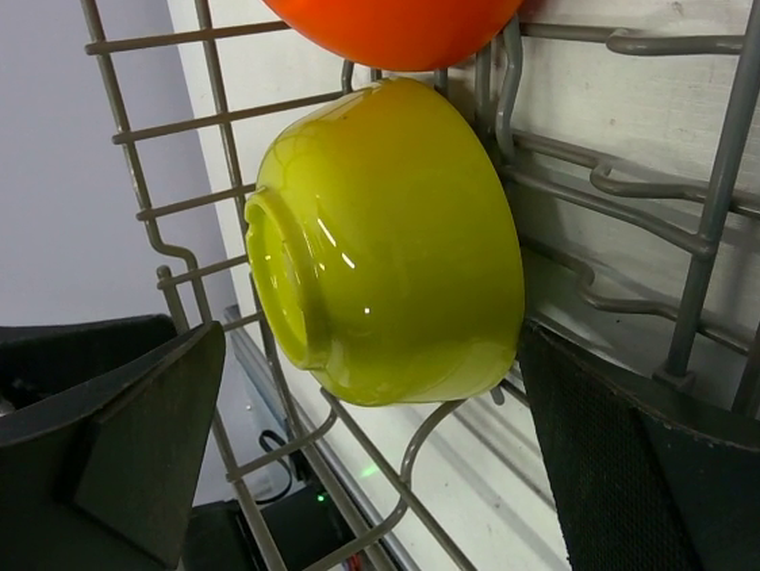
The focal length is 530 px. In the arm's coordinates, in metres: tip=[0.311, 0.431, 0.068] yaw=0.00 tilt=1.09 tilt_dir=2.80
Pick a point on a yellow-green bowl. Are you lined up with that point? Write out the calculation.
Yellow-green bowl: pixel (382, 240)
Spot straight below the gripper: (368, 318)
Gap right in the picture ~ 0.006 m
Gap up in the picture ~ 0.028 m
Picture right, in the arm's axes = (cos(yaw), sin(yaw)) = (cos(0.00), sin(0.00)) = (1.000, 0.000)
Picture up, in the arm's axes = (-sin(yaw), cos(yaw)) = (0.000, 1.000)
Move = gap right * picture right + gap up * picture up = 0.006 * (1.000, 0.000) + 0.028 * (0.000, 1.000) = (0.006, 0.028) m
Target = tip + move = (0.311, 0.431) + (0.006, 0.028) = (0.317, 0.459) m
Distance to move = sqrt(0.006**2 + 0.028**2) = 0.029 m
Lined up (within 0.02 m)? 0.029 >= 0.02, so no
